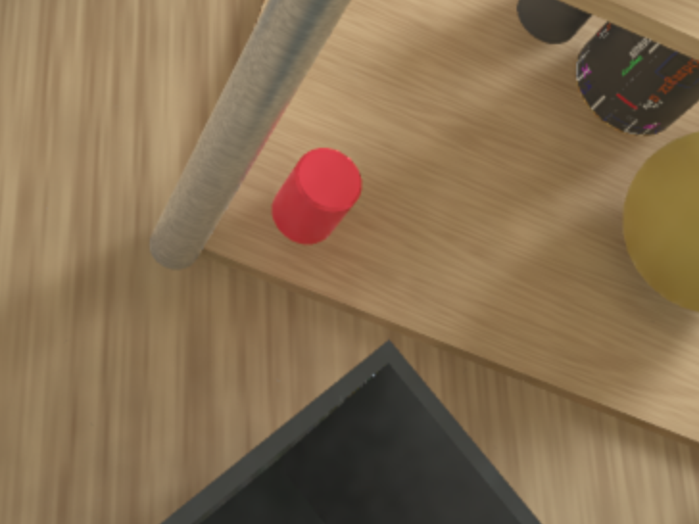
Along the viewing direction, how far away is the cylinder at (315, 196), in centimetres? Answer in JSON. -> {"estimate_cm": 47.9}
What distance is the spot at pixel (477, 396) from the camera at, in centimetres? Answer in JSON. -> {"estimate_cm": 51.7}
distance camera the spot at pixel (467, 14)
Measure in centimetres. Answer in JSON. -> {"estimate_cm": 58.1}
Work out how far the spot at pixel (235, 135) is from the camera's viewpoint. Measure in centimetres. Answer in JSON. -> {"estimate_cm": 39.9}
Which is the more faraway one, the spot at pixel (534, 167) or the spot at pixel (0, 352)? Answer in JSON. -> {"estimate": "spot at pixel (534, 167)"}
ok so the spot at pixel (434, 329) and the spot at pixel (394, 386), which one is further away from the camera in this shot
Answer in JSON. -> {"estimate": "spot at pixel (434, 329)"}
